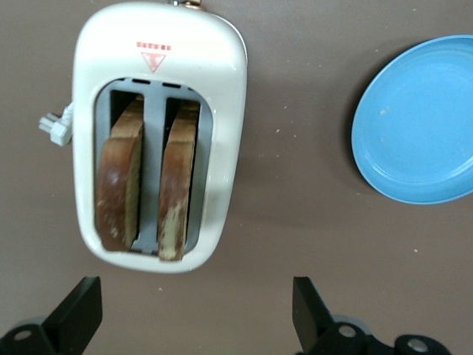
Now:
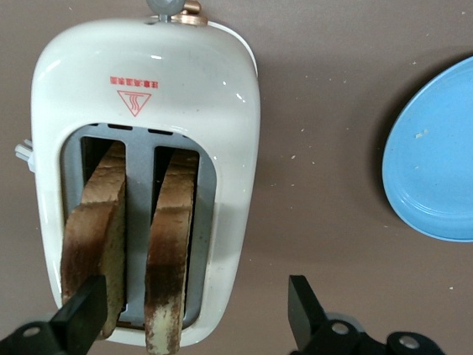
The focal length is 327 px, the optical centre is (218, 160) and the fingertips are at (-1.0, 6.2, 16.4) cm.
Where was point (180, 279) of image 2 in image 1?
[185, 189]
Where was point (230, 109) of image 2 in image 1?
[224, 67]
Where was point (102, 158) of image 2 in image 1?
[124, 110]
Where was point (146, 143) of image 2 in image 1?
[160, 95]
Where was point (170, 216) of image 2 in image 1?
[178, 145]
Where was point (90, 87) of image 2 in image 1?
[121, 48]
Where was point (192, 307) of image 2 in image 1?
[192, 236]
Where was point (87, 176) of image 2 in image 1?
[113, 123]
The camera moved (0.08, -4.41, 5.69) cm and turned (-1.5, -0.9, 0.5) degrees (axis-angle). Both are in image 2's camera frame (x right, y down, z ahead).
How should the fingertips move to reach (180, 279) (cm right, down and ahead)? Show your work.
In image 1: (185, 189)
Lens distortion: small
Without the rotation = (185, 189) rotated by (1.5, 0.9, -0.5) degrees = (190, 181)
Shift in y = 181 - 279 = -98 px
Pixels from centre = 181 - 160 = 21 px
Depth = (focal length × move down - pixels from centre × move ahead) / shift = (327 × (-4.41) - 21 × 5.69) / (-98) = (-1442.07 - 119.49) / (-98) = -1561.56 / (-98) = 15.9 cm
Right of the camera = (x - centre x) × depth / focal length = (180 - 218) × 15.9 / 327 = -1.8 cm
Down from the camera = (y - centre y) × depth / focal length = (279 - 160) × 15.9 / 327 = 5.8 cm
Offset = (right, down, depth) - fingertips = (-1.8, 5.8, 15.9) - (-1.0, 6.2, 16.4) = (-0.8, -0.4, -0.5) cm
If I closed now, would that point be between the fingertips? yes
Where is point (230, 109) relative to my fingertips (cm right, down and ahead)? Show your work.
In image 1: (224, 67)
Lens distortion: small
Without the rotation = (224, 67) rotated by (1.5, 0.9, -0.5) degrees = (228, 58)
Shift in y = 58 - 109 = -51 px
Pixels from centre = 58 - 160 = -102 px
Depth = (focal length × move down - pixels from centre × move ahead) / shift = (327 × (-4.41) - (-102) × 5.69) / (-51) = (-1442.07 - (-580.38)) / (-51) = -861.69 / (-51) = 16.9 cm
Right of the camera = (x - centre x) × depth / focal length = (230 - 218) × 16.9 / 327 = 0.6 cm
Down from the camera = (y - centre y) × depth / focal length = (109 - 160) × 16.9 / 327 = -2.6 cm
Offset = (right, down, depth) - fingertips = (0.6, -2.6, 16.9) - (-1.0, 6.2, 16.4) = (1.6, -8.8, 0.5) cm
If I closed now, would that point be between the fingertips? no
